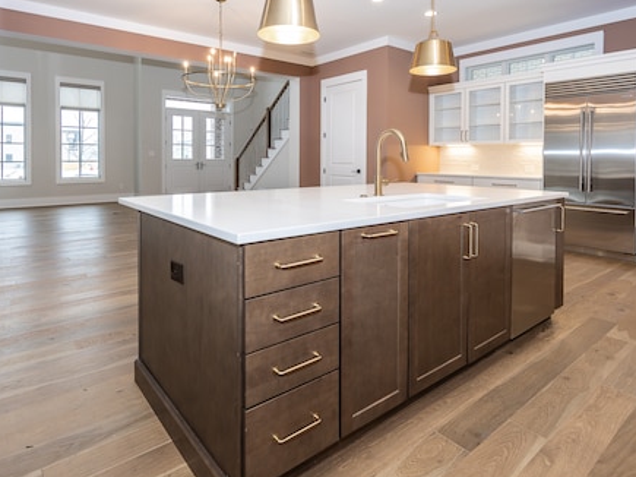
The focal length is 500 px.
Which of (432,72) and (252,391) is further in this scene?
(432,72)

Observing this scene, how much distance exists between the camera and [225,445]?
4.86ft

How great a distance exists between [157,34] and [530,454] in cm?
627

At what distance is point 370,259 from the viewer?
1.76 metres

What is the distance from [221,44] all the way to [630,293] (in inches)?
207

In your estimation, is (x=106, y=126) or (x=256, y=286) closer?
(x=256, y=286)

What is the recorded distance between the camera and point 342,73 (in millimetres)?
7214

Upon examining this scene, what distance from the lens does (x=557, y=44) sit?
6.05 m

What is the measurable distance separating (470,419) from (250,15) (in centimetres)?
516

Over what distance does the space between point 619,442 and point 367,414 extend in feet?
3.06

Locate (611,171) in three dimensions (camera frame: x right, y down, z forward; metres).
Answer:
(2.96, -0.66, 5.15)

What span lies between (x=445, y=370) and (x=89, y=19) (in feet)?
18.8

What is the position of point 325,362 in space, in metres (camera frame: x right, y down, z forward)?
(0.02, 0.40, 1.61)

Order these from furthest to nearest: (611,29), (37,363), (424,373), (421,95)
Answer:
(421,95) → (611,29) → (37,363) → (424,373)

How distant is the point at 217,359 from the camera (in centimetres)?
152

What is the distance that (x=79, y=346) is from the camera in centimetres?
276

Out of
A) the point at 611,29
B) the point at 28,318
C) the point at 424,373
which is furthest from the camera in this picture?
the point at 611,29

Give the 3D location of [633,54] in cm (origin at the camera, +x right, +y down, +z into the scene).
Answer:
(303, -175, 496)

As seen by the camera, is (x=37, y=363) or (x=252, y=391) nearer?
(x=252, y=391)

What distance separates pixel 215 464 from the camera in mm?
1535

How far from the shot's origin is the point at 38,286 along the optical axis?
158 inches

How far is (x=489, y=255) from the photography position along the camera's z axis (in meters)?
2.42

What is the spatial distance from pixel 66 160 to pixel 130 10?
5.55 m
